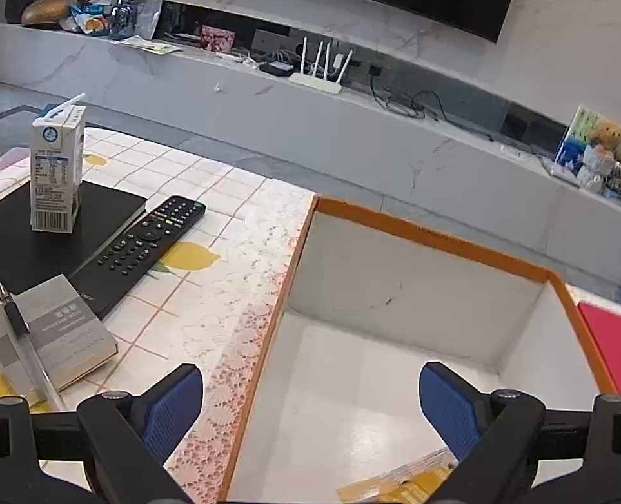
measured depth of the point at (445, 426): 11.9 cm
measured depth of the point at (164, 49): 175.6 cm
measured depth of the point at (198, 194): 55.9 cm
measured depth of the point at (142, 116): 187.7 cm
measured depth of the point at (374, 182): 181.0 cm
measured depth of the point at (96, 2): 182.6 cm
